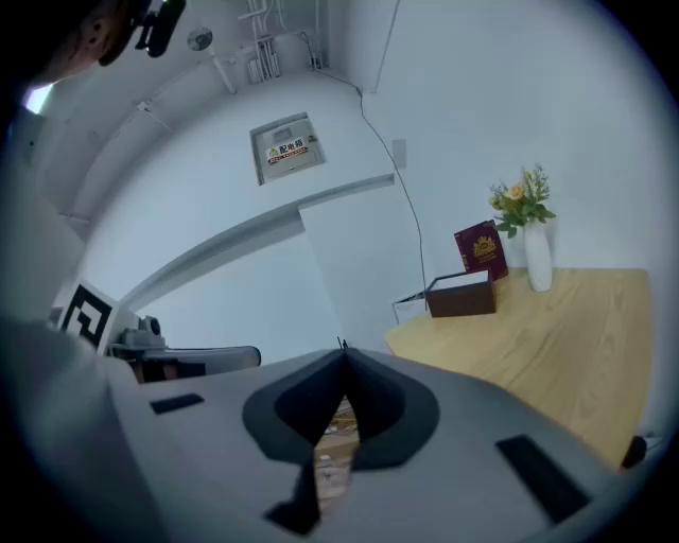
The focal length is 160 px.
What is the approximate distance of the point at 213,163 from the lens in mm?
886

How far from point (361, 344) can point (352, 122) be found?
5.214ft

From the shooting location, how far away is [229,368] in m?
0.107

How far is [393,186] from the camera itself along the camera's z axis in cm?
101.4

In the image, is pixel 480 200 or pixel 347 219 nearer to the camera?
pixel 480 200

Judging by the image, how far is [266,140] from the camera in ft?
3.158

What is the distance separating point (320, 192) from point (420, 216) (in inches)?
26.26

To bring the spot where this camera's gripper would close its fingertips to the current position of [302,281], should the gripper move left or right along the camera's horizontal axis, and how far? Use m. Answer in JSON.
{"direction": "left", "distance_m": 0.270}

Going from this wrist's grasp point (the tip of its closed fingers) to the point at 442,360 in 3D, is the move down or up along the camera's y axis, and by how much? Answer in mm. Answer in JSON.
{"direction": "down", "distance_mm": 141}

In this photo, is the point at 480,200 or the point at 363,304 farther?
the point at 363,304

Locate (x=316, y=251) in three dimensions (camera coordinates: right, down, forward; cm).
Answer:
(-16.8, -11.4, 96.0)

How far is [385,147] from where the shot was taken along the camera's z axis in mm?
896

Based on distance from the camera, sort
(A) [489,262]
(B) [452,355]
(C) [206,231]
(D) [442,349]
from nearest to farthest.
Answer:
(B) [452,355], (D) [442,349], (A) [489,262], (C) [206,231]

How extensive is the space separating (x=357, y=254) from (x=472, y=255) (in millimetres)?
625

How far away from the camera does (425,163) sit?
0.776 metres

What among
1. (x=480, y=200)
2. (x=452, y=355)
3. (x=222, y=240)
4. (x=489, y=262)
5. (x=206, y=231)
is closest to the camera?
(x=452, y=355)

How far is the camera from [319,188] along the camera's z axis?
0.926 m

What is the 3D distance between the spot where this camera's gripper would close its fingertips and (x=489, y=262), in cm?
66.9

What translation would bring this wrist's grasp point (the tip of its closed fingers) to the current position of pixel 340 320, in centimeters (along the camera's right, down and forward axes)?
(-1.9, 25.8, 85.2)

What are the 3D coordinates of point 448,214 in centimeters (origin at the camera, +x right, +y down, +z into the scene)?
(58.3, -31.4, 78.0)

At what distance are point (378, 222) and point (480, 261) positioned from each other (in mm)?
645

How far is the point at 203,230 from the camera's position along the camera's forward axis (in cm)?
87.2

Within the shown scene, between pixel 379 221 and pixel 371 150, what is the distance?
0.525 metres

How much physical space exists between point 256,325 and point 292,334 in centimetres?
27.0

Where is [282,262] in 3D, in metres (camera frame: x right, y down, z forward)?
(-0.417, -0.055, 1.041)

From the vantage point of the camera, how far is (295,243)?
1.050 meters

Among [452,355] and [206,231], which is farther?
[206,231]
